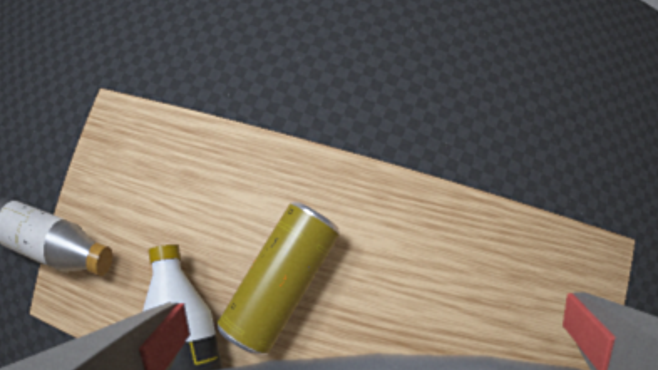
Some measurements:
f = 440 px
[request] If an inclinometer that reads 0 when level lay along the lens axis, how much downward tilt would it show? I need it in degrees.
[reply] 77
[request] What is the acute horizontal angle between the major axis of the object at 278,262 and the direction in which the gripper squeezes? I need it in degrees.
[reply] 58
